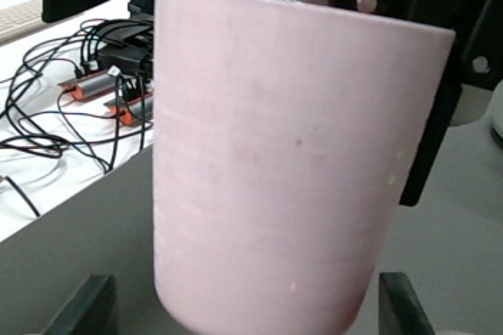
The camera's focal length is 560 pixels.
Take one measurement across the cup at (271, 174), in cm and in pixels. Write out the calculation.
Actual size ≈ 6.0 cm
Opposite edges: (153, 155), (399, 196)
Apparent size = √((399 - 153)² + (196 - 155)²) = 249 px
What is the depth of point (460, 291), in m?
0.671
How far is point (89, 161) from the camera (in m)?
0.799
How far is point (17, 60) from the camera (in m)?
1.044
